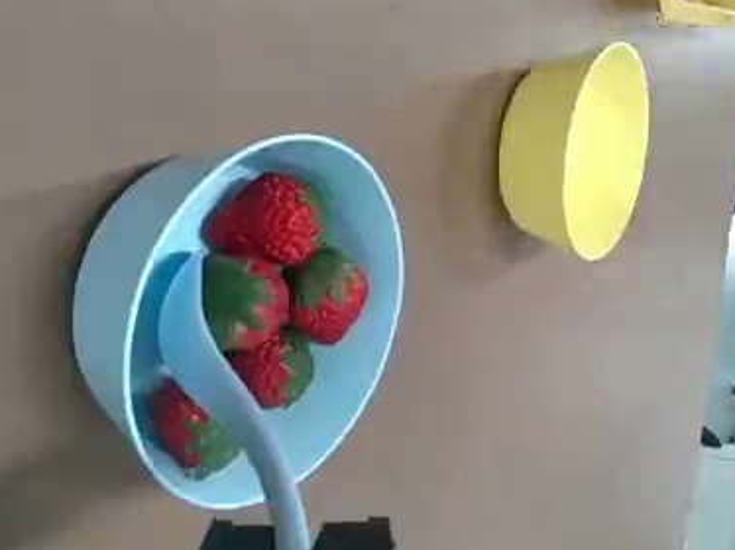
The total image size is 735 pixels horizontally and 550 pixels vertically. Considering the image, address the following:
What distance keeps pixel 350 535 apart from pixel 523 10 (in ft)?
1.163

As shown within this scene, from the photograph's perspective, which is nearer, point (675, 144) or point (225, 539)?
point (225, 539)

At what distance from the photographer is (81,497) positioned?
0.798 ft

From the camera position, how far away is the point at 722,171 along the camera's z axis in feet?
2.670

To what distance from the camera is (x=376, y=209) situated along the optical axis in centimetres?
26.7

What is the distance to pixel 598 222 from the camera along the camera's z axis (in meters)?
0.471

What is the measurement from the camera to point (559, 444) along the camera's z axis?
22.74 inches

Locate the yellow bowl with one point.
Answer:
(572, 156)

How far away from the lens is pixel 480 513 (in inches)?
19.26

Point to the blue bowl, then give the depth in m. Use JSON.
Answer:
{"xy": [109, 332], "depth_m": 0.199}

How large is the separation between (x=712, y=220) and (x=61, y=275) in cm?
75.6

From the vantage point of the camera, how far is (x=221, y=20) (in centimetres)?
25.9

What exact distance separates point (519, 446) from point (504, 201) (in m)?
0.185

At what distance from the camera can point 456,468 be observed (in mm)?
450

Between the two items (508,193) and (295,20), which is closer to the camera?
(295,20)

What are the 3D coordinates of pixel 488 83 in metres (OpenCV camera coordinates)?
(0.063, -0.100, 0.404)

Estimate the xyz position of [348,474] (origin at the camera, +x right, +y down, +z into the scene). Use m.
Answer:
(-0.009, 0.097, 0.363)

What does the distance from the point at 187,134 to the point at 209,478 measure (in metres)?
0.113

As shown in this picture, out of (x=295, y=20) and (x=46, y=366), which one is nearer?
(x=46, y=366)

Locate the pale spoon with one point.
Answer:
(248, 431)
